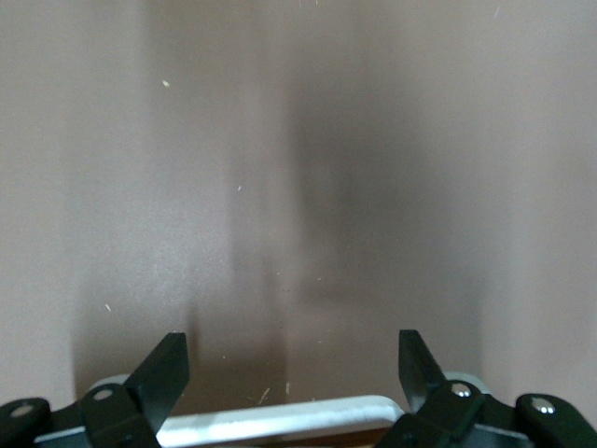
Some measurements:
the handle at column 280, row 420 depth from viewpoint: 21.9 centimeters
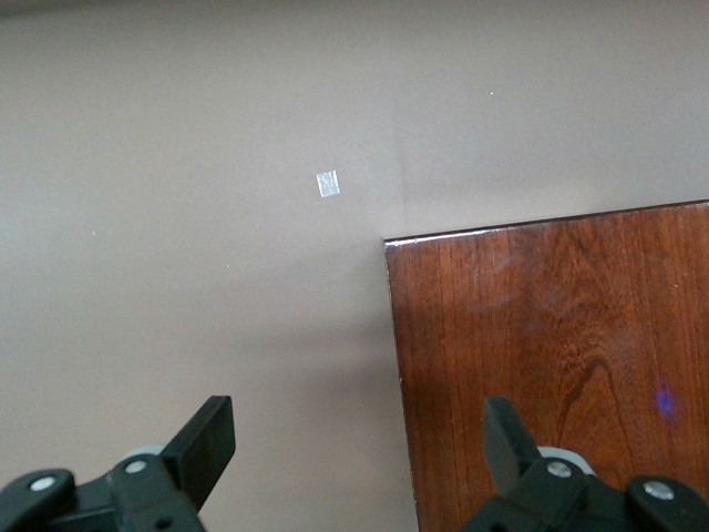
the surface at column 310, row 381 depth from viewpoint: 56.2 centimeters
